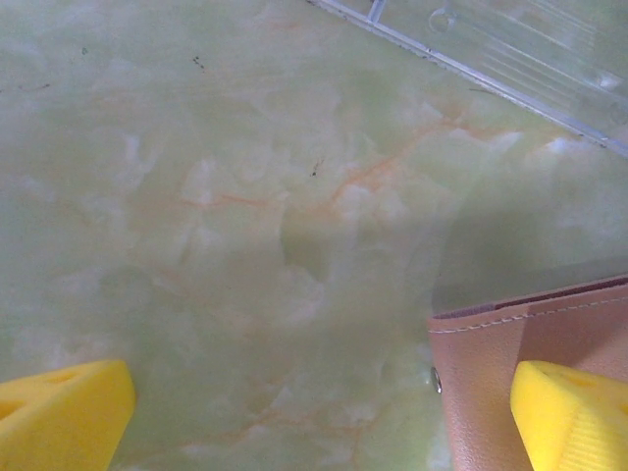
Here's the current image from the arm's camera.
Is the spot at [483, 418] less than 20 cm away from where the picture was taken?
Yes
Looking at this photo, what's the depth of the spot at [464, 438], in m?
About 0.10 m
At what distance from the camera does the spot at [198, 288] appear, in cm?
About 10 cm
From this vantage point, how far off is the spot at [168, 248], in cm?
About 10 cm
